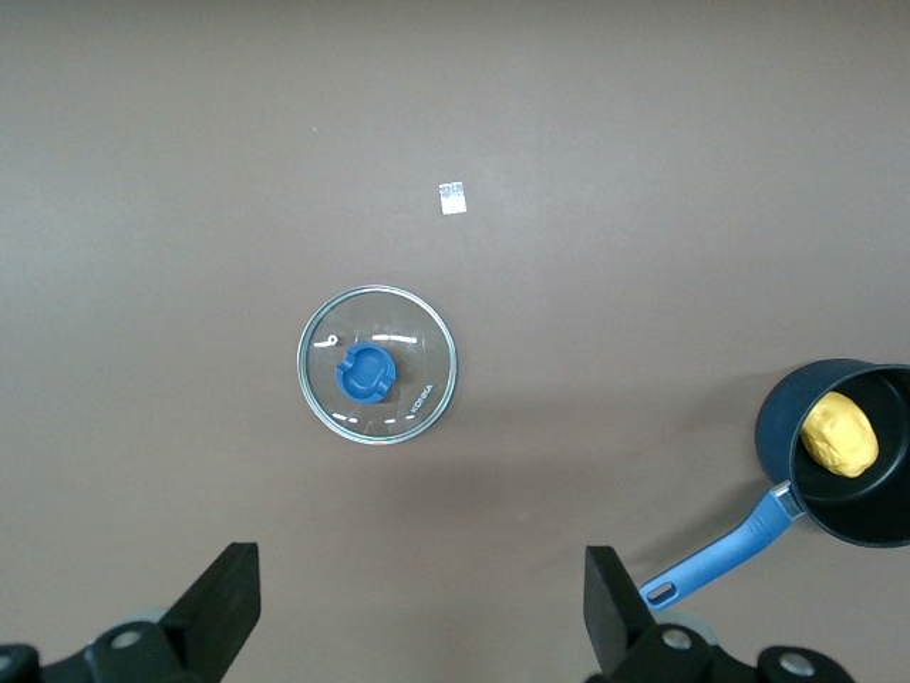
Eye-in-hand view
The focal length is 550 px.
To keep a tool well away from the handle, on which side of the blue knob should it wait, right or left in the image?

Left

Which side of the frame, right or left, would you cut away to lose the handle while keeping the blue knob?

Right

